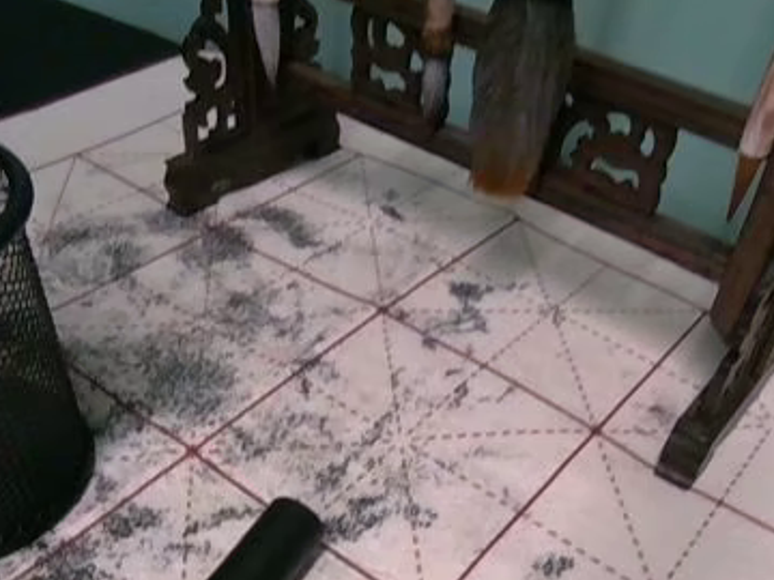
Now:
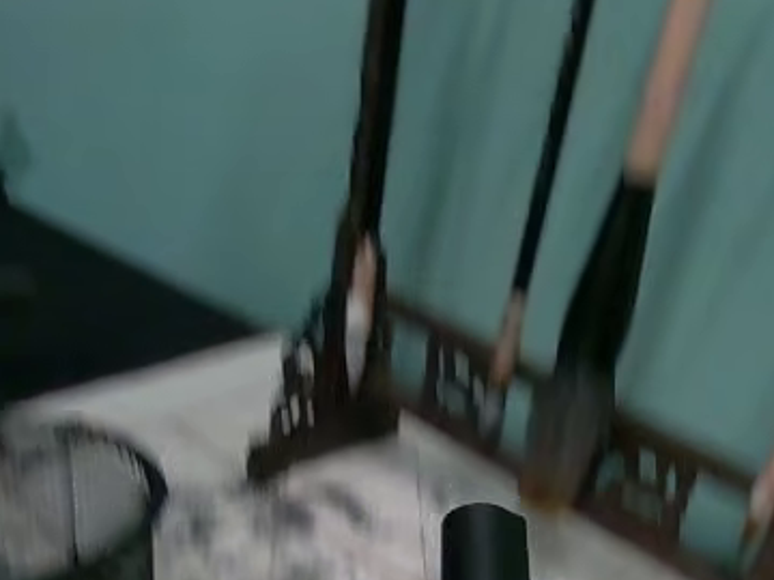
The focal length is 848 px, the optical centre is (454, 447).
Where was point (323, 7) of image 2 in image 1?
out of view
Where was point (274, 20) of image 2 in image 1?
out of view
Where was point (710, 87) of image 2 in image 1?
out of view
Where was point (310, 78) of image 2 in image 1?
out of view
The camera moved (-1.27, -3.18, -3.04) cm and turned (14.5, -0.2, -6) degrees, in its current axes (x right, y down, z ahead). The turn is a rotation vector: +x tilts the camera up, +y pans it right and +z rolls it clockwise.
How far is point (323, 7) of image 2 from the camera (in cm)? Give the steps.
Same point in image 1: out of view, so can't triangulate
Depth ≈ 49.4 cm
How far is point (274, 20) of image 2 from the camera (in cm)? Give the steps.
Same point in image 1: out of view, so can't triangulate
Depth ≈ 51.5 cm
